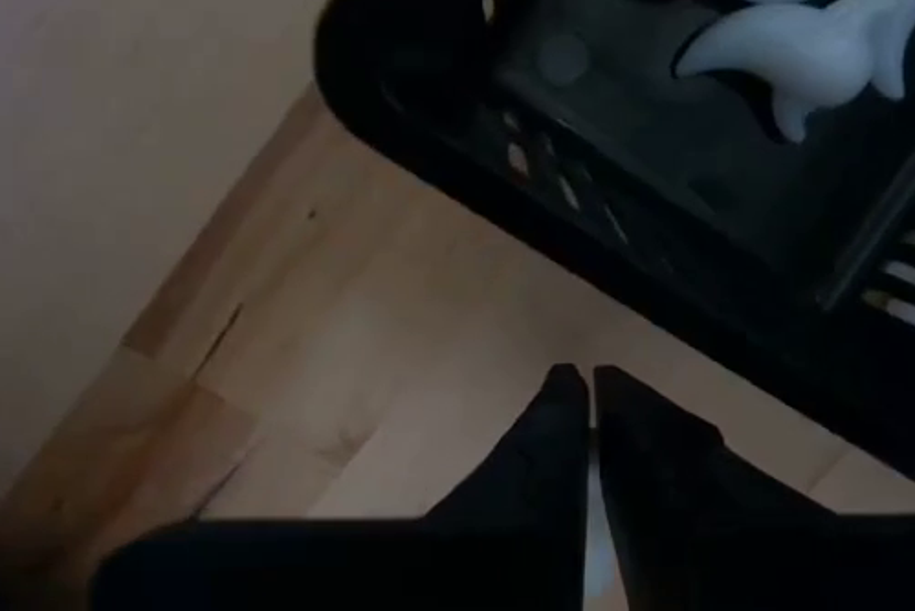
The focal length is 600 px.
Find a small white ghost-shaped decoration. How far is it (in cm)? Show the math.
Pixel: (794, 43)
Edges: (742, 11), (865, 83)
Size in the image = √((865 - 742)² + (83 - 11)²) = 143 px
True size ≈ 2.6 cm
Distance = focal length × true size / size in the image = 600 × 2.6 / 143 = 10.9 cm
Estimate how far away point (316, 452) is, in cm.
11.7
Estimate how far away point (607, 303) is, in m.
0.119
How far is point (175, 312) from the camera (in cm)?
10.5
